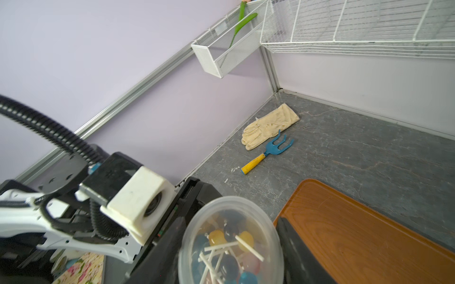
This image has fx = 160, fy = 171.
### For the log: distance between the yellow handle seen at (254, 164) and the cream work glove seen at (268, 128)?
Approximately 0.168 meters

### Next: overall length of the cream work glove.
Approximately 0.247 meters

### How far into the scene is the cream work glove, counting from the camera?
Approximately 0.670 meters

